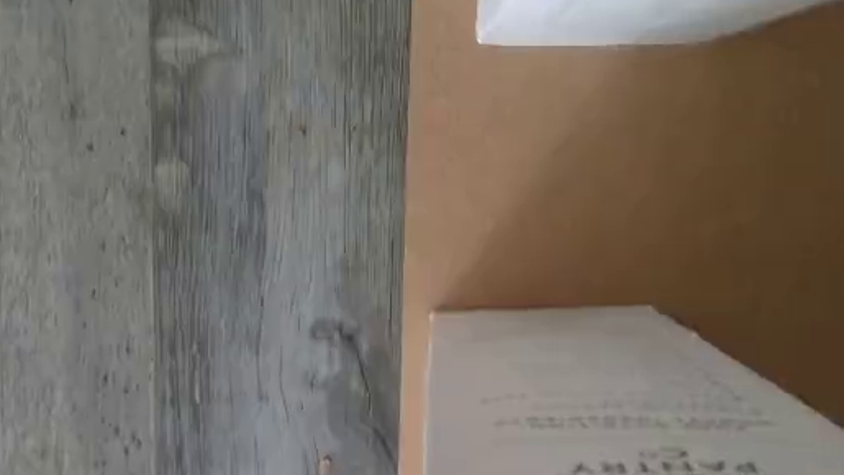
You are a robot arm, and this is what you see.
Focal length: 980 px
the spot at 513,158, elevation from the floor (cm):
7.2
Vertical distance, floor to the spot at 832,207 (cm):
7.5
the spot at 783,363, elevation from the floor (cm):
7.4
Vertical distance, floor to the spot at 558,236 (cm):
7.2
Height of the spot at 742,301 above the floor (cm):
7.4
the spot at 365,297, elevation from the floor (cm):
0.0
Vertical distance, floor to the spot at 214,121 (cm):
0.0
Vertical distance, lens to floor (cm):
35.9
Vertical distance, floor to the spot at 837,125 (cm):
7.5
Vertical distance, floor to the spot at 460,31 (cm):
7.1
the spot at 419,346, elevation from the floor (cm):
7.1
